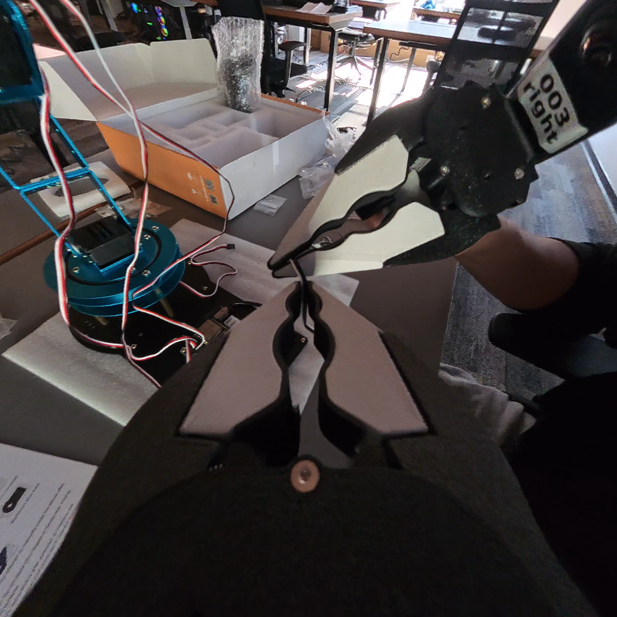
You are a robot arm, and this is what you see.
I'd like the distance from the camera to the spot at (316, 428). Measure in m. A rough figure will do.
0.25
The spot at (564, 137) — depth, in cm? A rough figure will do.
12
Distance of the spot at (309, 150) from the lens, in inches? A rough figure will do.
21
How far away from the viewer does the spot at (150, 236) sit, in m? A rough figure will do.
0.29
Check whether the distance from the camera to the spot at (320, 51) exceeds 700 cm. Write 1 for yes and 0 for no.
0
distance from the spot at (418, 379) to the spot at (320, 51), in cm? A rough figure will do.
665
